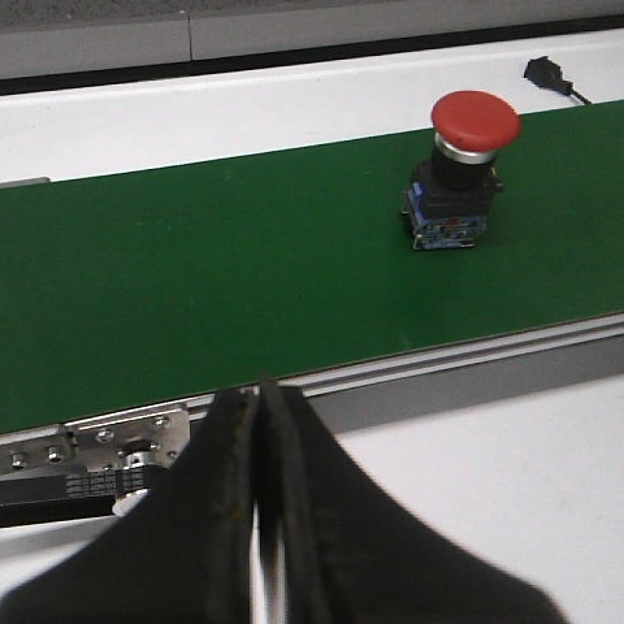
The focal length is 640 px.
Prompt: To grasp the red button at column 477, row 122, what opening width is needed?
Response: around 36 millimeters

